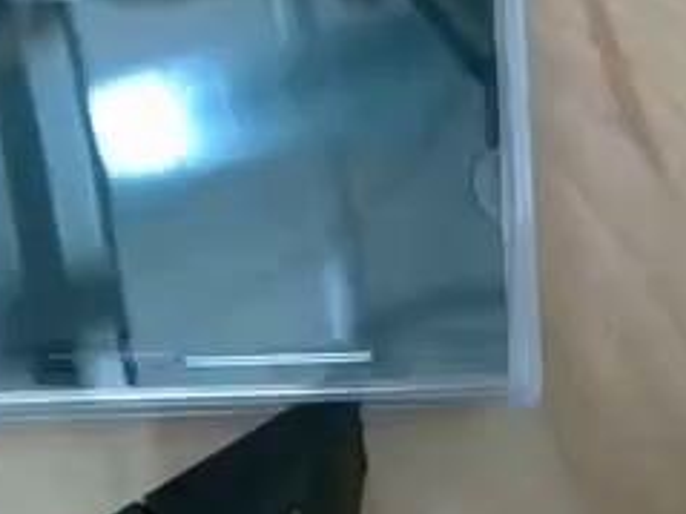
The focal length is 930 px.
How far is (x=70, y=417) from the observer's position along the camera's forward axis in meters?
0.135

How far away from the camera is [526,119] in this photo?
0.460 ft

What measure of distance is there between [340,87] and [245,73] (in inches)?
0.57

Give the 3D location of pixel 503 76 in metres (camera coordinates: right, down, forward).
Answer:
(0.025, -0.028, 0.142)

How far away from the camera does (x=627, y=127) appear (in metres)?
0.137

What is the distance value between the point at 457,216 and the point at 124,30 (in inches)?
2.31

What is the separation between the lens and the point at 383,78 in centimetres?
14.3

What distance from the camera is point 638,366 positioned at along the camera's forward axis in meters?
0.126

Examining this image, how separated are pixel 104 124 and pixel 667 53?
8.6 centimetres

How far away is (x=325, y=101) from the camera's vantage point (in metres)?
0.143

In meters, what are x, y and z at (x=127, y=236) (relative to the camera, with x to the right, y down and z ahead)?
(-0.030, -0.003, 0.141)

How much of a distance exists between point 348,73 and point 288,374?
0.046m

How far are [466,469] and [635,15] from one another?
2.97 inches

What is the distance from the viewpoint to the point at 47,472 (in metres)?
0.132

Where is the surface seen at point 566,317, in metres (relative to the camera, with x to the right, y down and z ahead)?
(0.032, 0.009, 0.130)

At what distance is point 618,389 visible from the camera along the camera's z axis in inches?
4.93

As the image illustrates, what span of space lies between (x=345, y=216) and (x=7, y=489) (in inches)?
2.26

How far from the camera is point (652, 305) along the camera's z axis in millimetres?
128
